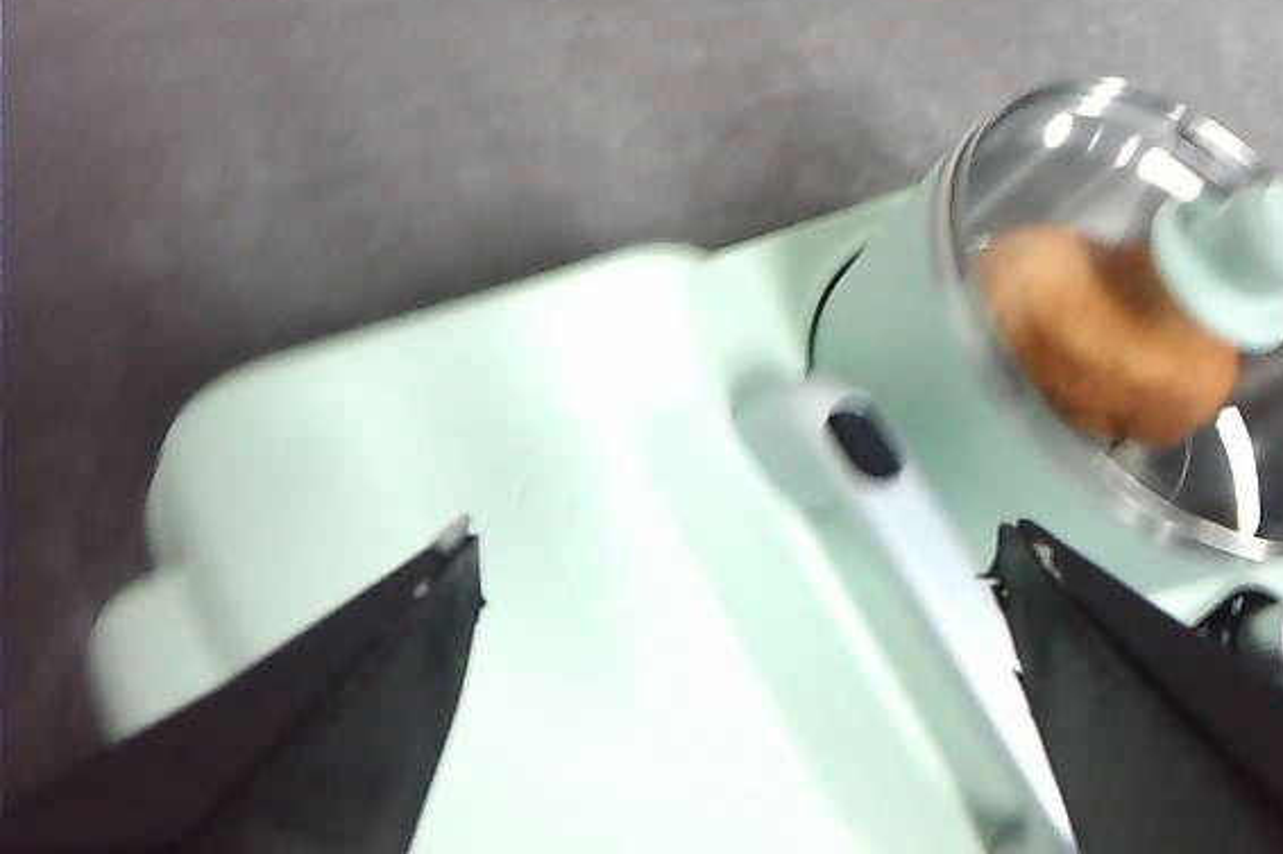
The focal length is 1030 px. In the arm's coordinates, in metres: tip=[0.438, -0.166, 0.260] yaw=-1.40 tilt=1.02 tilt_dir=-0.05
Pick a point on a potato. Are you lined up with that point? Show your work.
Potato: pixel (1107, 331)
Spot straight below the gripper: (539, 790)
Error right in the image: about 0.137 m
Error up in the image: about 0.116 m
Image right, in the arm's axes = (cos(yaw), sin(yaw)) = (cos(-1.40), sin(-1.40)) = (0.170, -0.985)
Image up, in the arm's axes = (-sin(yaw), cos(yaw)) = (0.985, 0.170)
Move = error right * image right + error up * image up = 0.137 * (0.170, -0.985) + 0.116 * (0.985, 0.170) = (0.138, -0.115) m
Goal = tip + move = (0.438, -0.166) + (0.138, -0.115) = (0.576, -0.281) m
Distance to move = sqrt(0.138^2 + (-0.115)^2) = 0.180 m
Lined up (within 0.02 m)? 0.180 >= 0.02, so no
